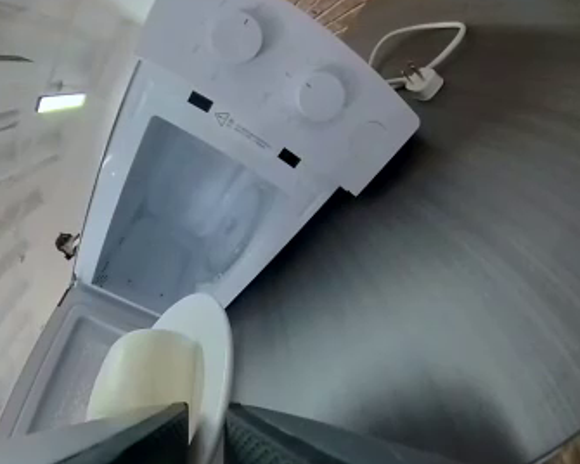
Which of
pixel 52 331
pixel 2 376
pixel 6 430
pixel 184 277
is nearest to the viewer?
pixel 6 430

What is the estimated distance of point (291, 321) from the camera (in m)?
0.277

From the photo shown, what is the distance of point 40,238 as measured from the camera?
3.645 meters

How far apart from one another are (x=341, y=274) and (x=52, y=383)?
1.247ft

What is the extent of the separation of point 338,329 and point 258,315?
5.67 inches

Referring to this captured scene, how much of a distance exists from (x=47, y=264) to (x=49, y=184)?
166.2cm

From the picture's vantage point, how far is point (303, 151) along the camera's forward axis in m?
0.249

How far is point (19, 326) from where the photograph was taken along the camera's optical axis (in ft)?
10.510

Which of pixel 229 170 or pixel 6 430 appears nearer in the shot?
pixel 6 430

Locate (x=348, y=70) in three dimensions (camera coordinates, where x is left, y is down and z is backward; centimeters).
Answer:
(-5.3, -13.2, -21.1)

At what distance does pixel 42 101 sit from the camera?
6.917 ft

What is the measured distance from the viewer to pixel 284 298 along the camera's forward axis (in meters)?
0.309

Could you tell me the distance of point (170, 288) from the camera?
43.7cm

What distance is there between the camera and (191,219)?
1.946 feet

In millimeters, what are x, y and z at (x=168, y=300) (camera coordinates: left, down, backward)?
(210, 119, -413)

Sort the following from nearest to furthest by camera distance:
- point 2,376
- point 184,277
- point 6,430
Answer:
1. point 6,430
2. point 184,277
3. point 2,376

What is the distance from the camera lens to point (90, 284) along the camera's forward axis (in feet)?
1.052

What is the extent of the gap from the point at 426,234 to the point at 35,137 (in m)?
5.182

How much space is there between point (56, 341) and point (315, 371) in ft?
1.108

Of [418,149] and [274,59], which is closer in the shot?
[274,59]

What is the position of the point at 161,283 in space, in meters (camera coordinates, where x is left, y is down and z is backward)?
(0.232, 0.091, -0.432)

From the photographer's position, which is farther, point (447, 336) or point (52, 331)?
point (52, 331)

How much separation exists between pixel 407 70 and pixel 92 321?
554 mm
